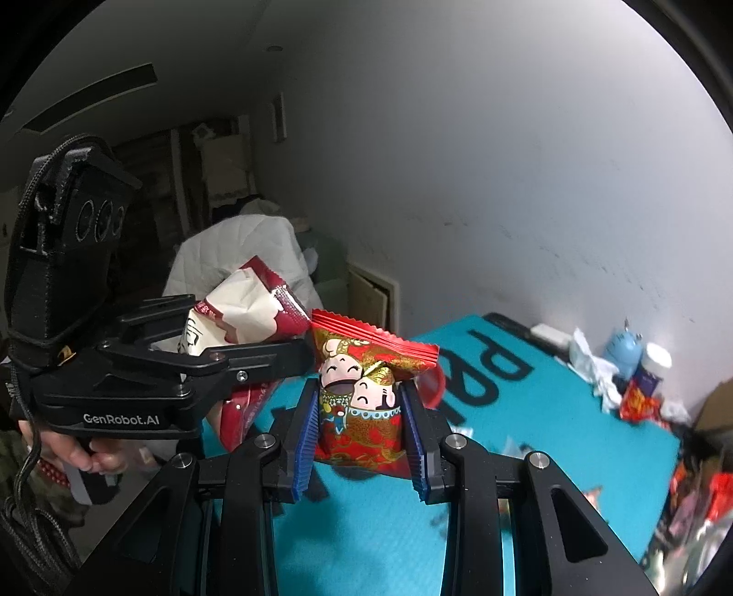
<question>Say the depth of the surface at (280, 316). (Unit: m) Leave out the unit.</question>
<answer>0.119</answer>
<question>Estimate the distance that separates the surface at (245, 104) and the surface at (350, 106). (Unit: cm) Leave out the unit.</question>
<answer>224.2</answer>
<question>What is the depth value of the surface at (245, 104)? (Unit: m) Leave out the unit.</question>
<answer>2.253</answer>
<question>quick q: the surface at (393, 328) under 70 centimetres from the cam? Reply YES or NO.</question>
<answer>NO.</answer>
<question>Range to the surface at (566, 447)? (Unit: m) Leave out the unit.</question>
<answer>0.297</answer>
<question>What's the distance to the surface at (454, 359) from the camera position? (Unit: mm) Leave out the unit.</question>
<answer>509</answer>
